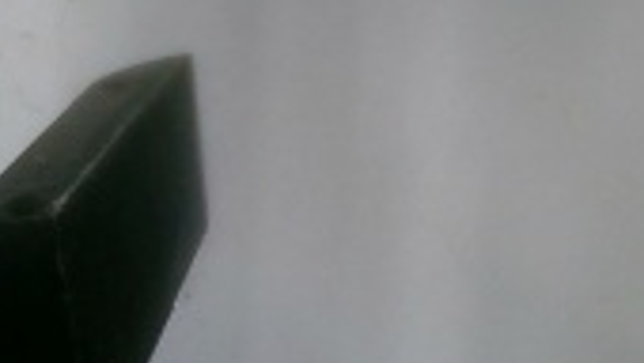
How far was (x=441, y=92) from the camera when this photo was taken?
0.297 m

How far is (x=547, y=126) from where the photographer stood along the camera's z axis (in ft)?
0.970

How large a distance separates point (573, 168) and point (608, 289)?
4.9cm

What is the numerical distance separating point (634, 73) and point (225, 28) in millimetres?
150

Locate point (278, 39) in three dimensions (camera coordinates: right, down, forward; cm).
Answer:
(-1.5, -5.2, 30.0)

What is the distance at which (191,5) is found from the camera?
0.987ft

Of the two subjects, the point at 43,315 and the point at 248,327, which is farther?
the point at 248,327

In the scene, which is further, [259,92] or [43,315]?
[259,92]

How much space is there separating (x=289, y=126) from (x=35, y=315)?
235mm

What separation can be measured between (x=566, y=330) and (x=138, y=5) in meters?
0.202

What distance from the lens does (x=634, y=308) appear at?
12.19 inches

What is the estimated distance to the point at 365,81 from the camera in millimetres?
300

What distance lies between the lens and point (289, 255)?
321 mm

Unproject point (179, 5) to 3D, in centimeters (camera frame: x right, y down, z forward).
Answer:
(-5.1, -6.5, 30.1)

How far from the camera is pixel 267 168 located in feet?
1.026

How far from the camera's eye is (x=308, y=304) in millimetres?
325

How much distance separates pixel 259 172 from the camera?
314mm

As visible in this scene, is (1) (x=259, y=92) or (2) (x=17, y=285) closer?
(2) (x=17, y=285)

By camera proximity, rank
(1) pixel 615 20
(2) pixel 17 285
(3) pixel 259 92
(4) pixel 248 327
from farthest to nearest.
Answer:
(4) pixel 248 327, (3) pixel 259 92, (1) pixel 615 20, (2) pixel 17 285

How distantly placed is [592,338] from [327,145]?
0.411 ft

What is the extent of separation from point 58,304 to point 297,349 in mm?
262

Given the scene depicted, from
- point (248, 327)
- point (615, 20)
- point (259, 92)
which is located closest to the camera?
point (615, 20)

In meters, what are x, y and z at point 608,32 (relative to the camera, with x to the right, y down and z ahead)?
(0.103, -0.054, 0.284)
